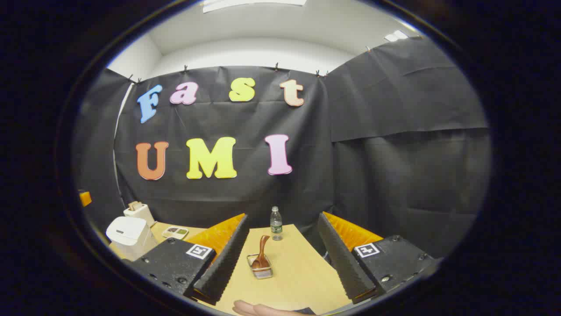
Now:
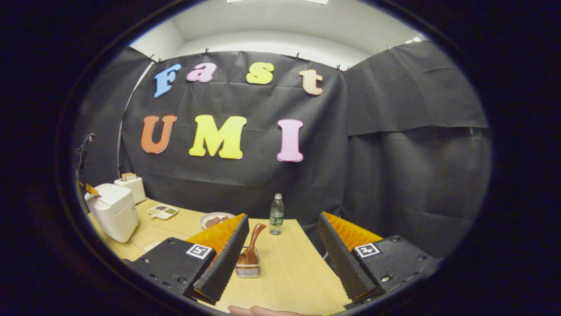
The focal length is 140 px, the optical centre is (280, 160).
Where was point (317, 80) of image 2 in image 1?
[298, 91]
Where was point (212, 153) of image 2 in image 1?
[208, 175]
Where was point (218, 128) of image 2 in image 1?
[210, 150]
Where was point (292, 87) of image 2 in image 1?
[274, 101]
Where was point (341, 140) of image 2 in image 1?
[326, 147]
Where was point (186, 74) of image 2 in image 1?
[168, 96]
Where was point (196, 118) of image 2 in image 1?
[187, 143]
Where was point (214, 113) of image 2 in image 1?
[203, 136]
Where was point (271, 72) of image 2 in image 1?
[253, 87]
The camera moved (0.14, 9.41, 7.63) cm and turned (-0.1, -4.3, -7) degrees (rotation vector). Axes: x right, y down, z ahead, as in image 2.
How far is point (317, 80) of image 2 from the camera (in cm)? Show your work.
In image 1: (298, 91)
Lens distortion: too large to triangulate
Estimated depth ≈ 90.3 cm
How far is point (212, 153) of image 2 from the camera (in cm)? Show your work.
In image 1: (208, 175)
Lens distortion: too large to triangulate
Estimated depth ≈ 77.1 cm
